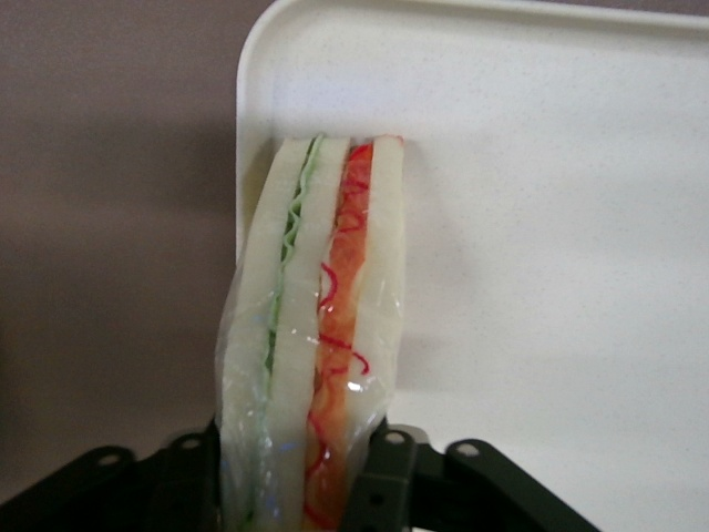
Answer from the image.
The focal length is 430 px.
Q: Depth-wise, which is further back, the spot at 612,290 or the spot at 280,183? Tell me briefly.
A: Probably the spot at 612,290.
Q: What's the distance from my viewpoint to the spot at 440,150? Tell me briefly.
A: Estimated at 0.170 meters.
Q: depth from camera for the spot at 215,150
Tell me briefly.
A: About 0.179 meters.
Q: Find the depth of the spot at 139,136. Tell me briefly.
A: The spot at 139,136 sits about 0.180 meters away.
